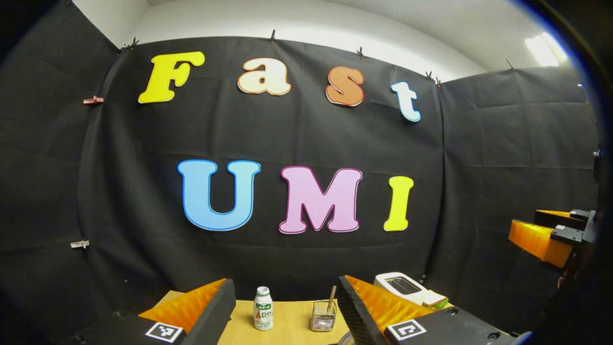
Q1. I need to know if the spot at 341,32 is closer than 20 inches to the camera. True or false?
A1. false

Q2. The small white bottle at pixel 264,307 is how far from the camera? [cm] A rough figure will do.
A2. Depth: 51 centimeters.

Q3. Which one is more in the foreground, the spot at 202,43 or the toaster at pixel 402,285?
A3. The toaster at pixel 402,285, it seems.

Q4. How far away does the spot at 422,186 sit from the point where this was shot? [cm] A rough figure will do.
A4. It's about 102 centimeters away.

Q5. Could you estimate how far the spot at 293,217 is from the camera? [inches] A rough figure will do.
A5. The depth is 33 inches.

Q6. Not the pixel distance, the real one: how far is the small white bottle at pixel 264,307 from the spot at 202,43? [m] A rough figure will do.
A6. Approximately 1.32 meters.

